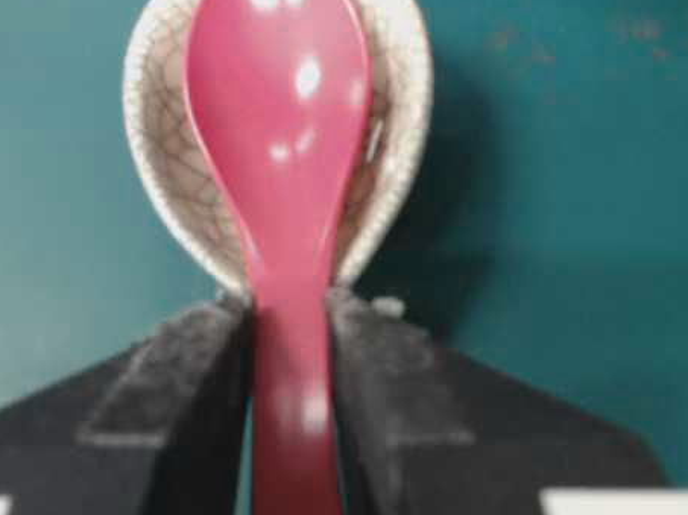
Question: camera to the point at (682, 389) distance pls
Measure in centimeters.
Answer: 18.3

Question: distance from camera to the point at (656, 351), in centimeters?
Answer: 18.7

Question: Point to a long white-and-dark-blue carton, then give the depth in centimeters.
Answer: Long white-and-dark-blue carton not found

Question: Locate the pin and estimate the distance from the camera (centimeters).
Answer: Not in view

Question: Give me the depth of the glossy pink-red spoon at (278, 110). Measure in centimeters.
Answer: 18.3

